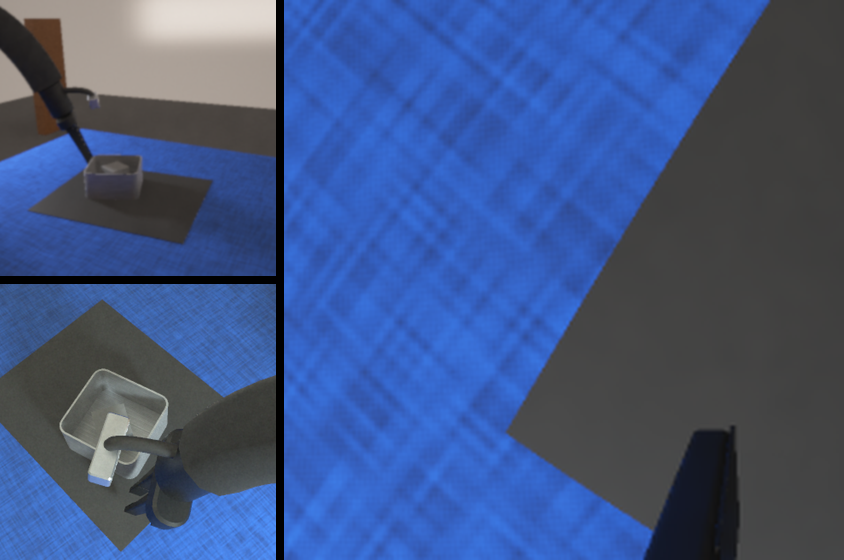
### Quick one: depth of point (672, 421)? [mm] Roughly is fine.
175

### What is the Euclidean distance between point (389, 517) and point (474, 341)? [mm] Roughly is fine.
44

### What's the range from the camera to point (310, 56)? [mm] Roughly is fine.
209

### How far does point (340, 476) lie from the point of view of this shot? [mm] Roughly is fine.
198

### Compute the depth of point (320, 390) in camera coordinates. [mm] Roughly is fine.
201

### Now find how far point (320, 390) is from point (310, 56). [mm] Roughly is fine.
77

### Find the depth of point (598, 73). [mm] Roughly is fine.
187

